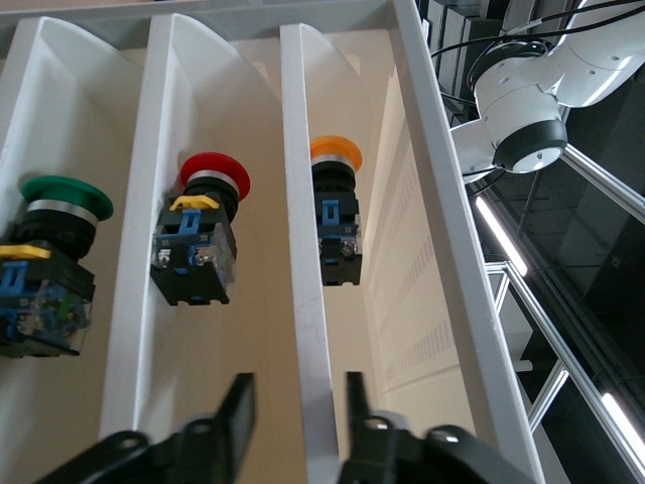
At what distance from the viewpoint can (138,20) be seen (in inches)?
8.52

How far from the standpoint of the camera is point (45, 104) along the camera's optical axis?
0.667 ft

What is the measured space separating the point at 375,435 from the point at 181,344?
119 millimetres

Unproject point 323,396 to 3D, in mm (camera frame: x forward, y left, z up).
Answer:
(139, 1, -54)

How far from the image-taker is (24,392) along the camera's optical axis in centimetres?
16.8

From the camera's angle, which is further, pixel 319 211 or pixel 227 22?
pixel 227 22

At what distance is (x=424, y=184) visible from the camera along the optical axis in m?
0.181

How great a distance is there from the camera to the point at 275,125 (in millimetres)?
271

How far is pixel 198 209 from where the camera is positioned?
7.32 inches

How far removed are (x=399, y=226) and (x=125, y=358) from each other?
0.194 meters

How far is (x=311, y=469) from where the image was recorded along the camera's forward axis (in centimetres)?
12.9

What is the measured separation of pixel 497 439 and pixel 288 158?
0.459 ft

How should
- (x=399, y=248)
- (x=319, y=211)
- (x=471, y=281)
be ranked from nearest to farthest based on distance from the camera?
1. (x=471, y=281)
2. (x=319, y=211)
3. (x=399, y=248)

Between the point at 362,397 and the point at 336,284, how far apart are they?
7.9 cm

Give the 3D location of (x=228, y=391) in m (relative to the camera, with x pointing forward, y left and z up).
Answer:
(0.142, 0.036, -0.053)

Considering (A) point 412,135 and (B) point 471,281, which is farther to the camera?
(A) point 412,135

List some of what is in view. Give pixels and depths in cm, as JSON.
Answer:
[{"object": "green button", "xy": [45, 262], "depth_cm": 16.4}, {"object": "red button", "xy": [207, 237], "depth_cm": 17.5}]

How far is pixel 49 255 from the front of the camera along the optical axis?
0.165m
